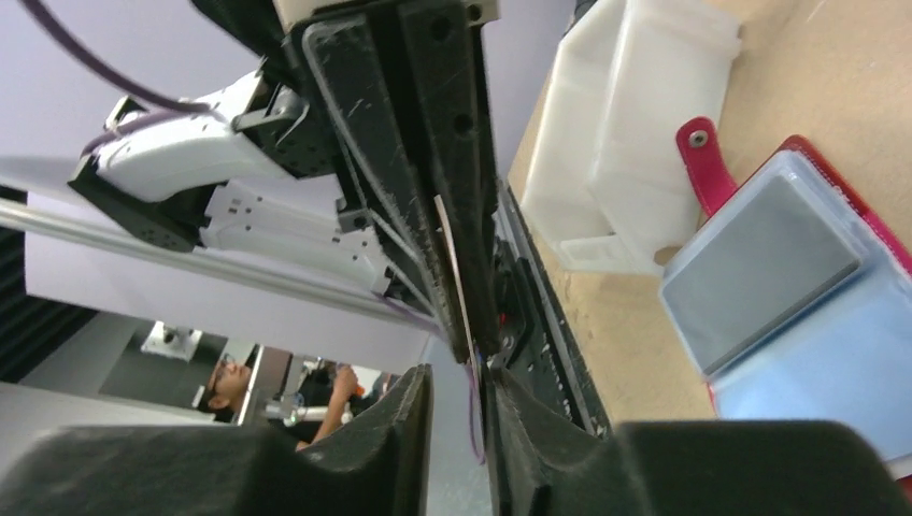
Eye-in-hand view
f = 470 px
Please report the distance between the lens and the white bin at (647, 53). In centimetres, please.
The camera is 27.4 centimetres from the white bin at (647, 53).
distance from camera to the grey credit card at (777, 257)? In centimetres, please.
Depth: 20.6 centimetres.
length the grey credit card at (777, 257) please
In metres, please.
0.085 metres.
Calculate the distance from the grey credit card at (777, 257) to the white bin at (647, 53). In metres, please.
Roughly 0.143 metres.
